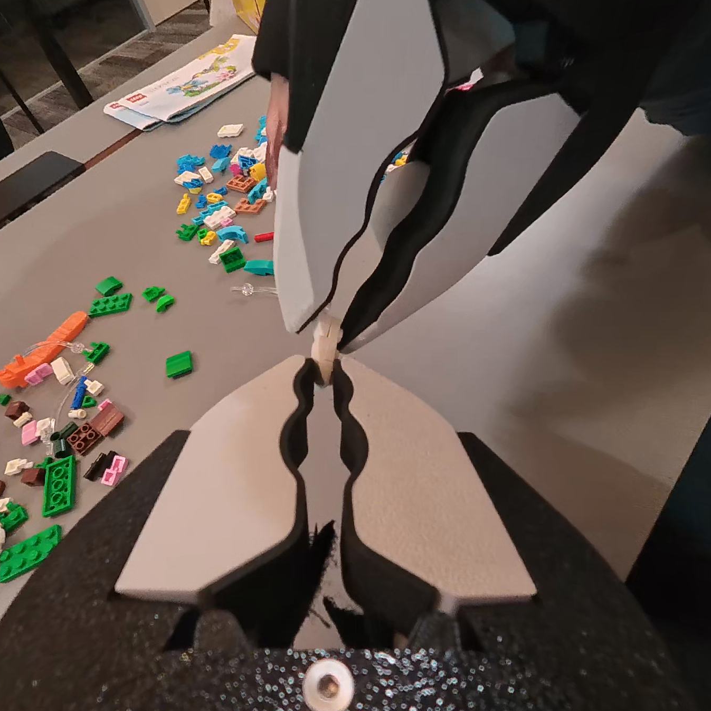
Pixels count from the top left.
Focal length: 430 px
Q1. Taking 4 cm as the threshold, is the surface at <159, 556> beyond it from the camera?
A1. yep

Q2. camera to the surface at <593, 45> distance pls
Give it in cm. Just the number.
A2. 11.6

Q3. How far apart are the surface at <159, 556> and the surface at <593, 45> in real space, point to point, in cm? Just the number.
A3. 14.7

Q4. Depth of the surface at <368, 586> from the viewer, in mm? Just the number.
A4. 69

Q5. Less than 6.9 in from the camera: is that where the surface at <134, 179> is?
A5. nope

